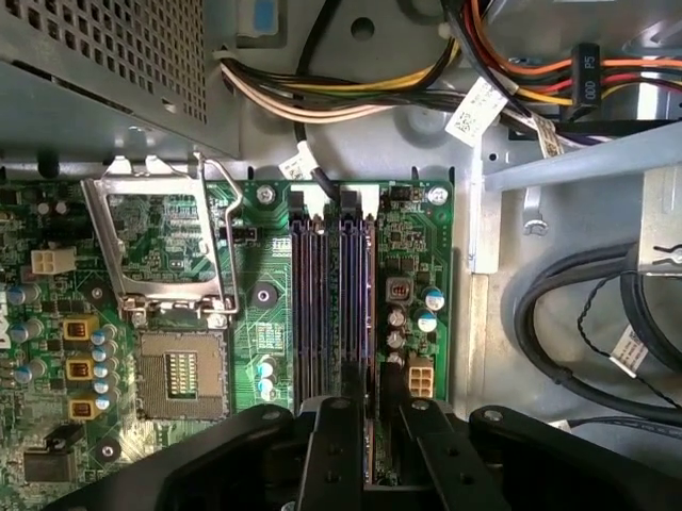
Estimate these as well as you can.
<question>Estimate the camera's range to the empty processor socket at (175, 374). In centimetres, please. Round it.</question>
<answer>About 19 centimetres.</answer>
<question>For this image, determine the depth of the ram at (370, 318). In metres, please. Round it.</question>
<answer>It's about 0.17 metres away.</answer>
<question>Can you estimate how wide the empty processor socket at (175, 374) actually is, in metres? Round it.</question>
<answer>About 0.04 metres, judging by the image.</answer>
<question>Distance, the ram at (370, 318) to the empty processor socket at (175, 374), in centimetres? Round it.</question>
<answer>Just about 9 centimetres.</answer>
